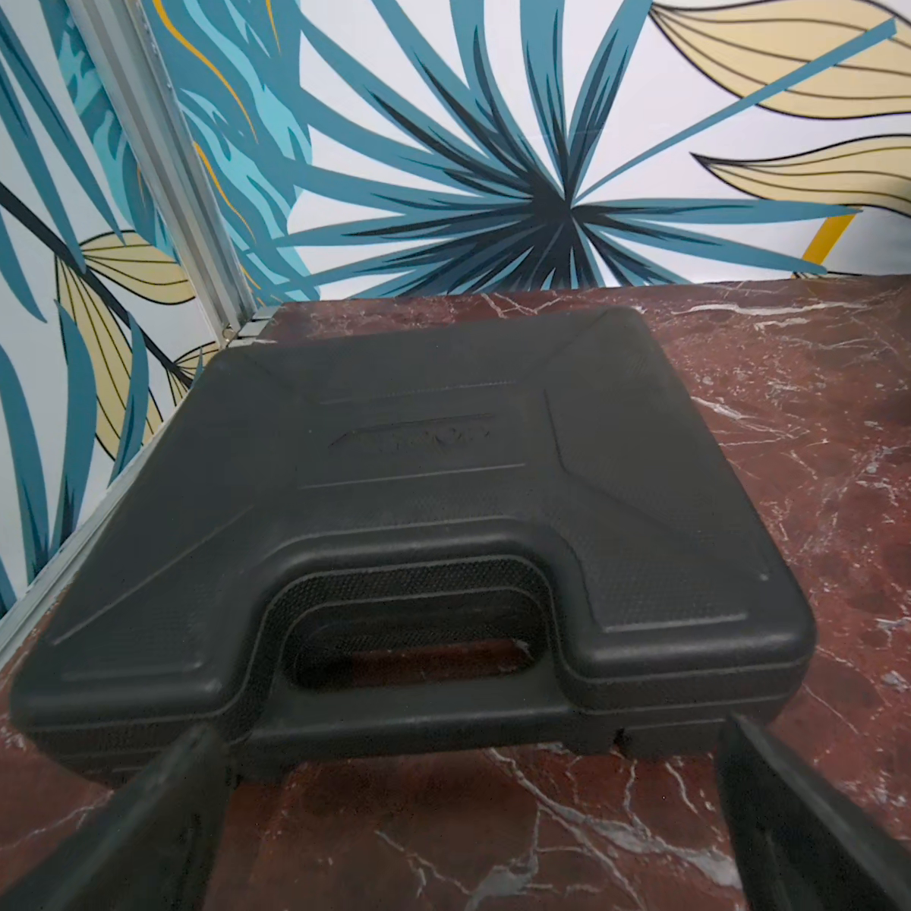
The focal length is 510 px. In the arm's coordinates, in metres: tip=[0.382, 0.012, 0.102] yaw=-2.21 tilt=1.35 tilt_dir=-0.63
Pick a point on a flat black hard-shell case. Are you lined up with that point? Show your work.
Flat black hard-shell case: pixel (415, 488)
Spot straight below the gripper: (492, 883)
Offset right in the image: about -0.022 m
Offset up in the image: about 0.091 m
Image right, in the arm's axes = (cos(yaw), sin(yaw)) = (cos(-2.21), sin(-2.21)) = (-0.597, -0.803)
Image up, in the arm's axes = (-sin(yaw), cos(yaw)) = (0.803, -0.597)
Move = offset right * image right + offset up * image up = -0.022 * (-0.597, -0.803) + 0.091 * (0.803, -0.597) = (0.086, -0.037) m
New position = tip + move = (0.382, 0.012) + (0.086, -0.037) = (0.468, -0.025) m
Length of the move = sqrt(0.086^2 + (-0.037)^2) = 0.094 m
Lined up (within 0.02 m)? 0.094 >= 0.02, so no
